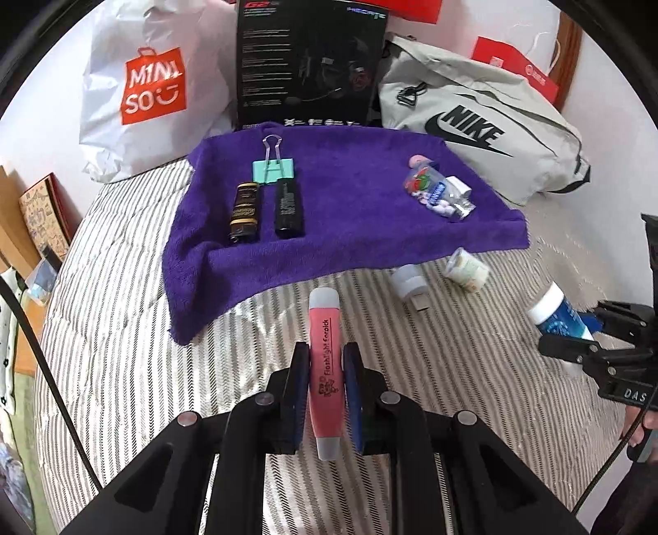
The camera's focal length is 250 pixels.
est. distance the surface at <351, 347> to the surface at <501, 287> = 19.0 centimeters.
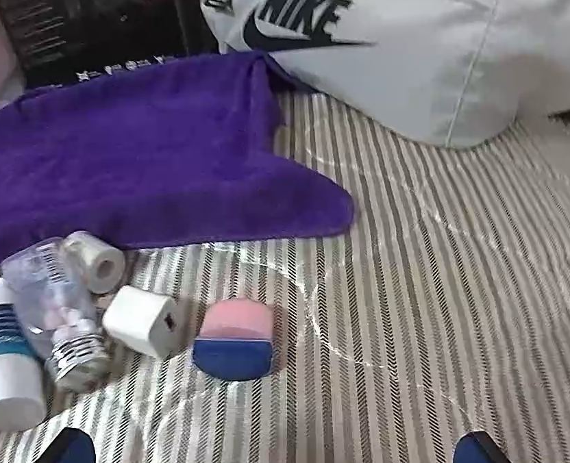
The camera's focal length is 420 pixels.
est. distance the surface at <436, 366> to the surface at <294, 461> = 8.1 centimeters.
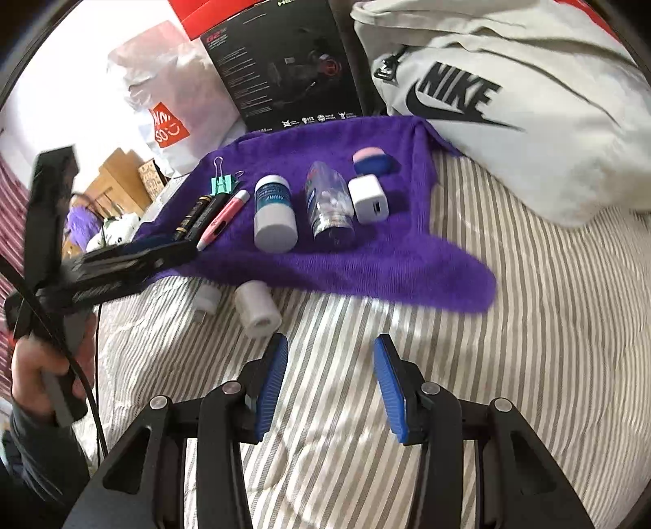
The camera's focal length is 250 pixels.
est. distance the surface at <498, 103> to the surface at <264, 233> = 21.9 centimeters.
